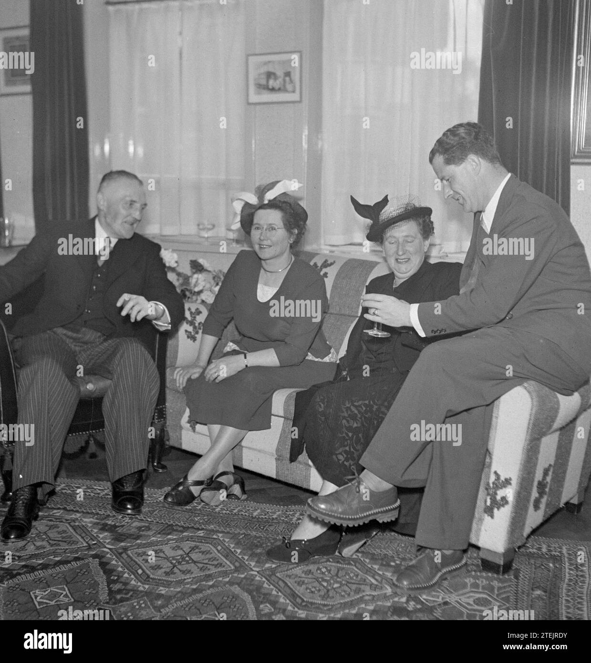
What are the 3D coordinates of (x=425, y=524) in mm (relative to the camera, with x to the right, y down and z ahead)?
(407, 603, 2264)

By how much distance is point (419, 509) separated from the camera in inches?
97.7

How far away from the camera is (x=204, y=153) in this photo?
15.4 ft

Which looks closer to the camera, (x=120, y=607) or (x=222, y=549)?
(x=120, y=607)

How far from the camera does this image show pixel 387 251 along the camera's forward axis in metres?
2.81

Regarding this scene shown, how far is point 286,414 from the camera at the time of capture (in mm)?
2830

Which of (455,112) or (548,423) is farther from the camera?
(455,112)

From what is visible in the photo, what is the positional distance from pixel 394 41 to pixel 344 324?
1730mm

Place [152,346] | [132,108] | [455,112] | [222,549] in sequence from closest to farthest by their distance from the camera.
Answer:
1. [222,549]
2. [152,346]
3. [455,112]
4. [132,108]

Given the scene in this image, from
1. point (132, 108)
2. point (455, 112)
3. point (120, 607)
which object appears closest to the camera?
point (120, 607)

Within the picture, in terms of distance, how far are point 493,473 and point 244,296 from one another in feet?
4.35

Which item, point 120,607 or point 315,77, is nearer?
point 120,607

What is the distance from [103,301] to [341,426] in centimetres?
124

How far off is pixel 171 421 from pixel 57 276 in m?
0.81

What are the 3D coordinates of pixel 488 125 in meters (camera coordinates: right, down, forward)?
(0.90, -0.96, 3.39)

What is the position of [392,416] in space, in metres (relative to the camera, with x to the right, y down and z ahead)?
(0.30, 0.26, 2.22)

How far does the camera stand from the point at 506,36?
10.9 ft

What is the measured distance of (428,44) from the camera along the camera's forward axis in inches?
153

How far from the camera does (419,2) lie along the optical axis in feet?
12.7

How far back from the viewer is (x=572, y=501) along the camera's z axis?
112 inches

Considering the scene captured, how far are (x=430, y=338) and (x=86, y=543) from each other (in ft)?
4.68

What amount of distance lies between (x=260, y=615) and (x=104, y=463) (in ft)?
5.02
